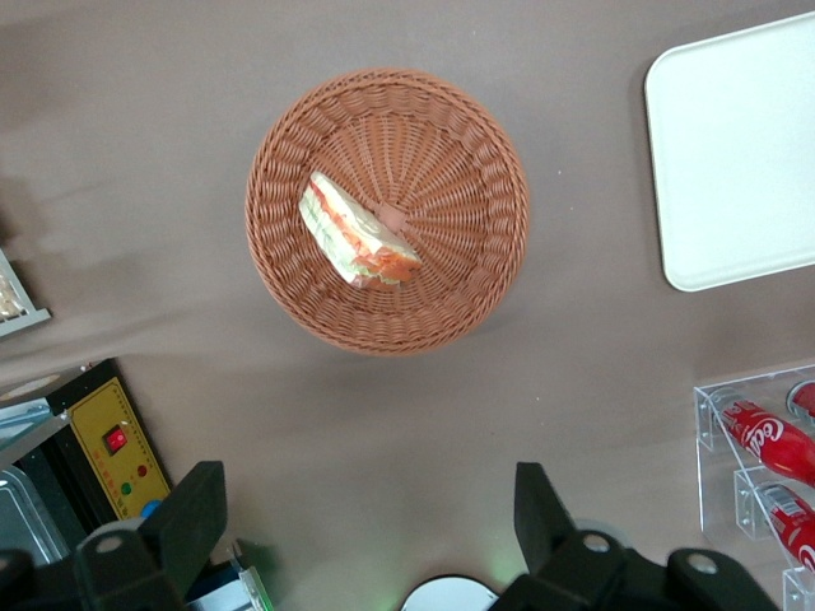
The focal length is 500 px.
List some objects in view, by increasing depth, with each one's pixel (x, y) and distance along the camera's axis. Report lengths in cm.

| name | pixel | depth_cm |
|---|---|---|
| sandwich | [362, 250] | 45.4 |
| red soda bottle | [781, 446] | 50.8 |
| black and yellow machine | [78, 444] | 51.8 |
| white tray | [731, 117] | 53.0 |
| brown wicker basket | [413, 148] | 53.0 |
| clear plastic container | [735, 519] | 67.1 |

